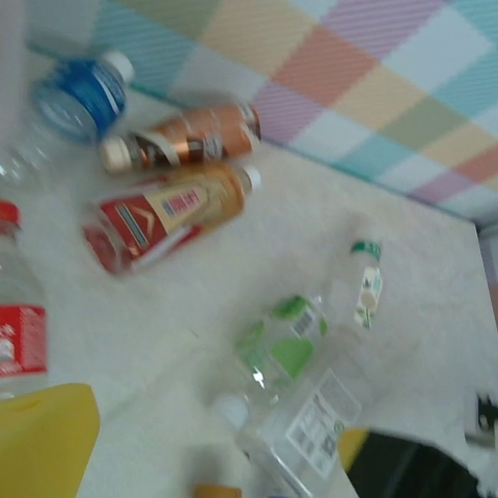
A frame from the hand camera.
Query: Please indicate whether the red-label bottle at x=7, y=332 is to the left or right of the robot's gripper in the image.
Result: Left
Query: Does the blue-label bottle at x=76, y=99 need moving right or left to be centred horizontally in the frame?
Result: Right
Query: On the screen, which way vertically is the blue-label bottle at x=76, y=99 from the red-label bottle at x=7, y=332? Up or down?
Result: Up
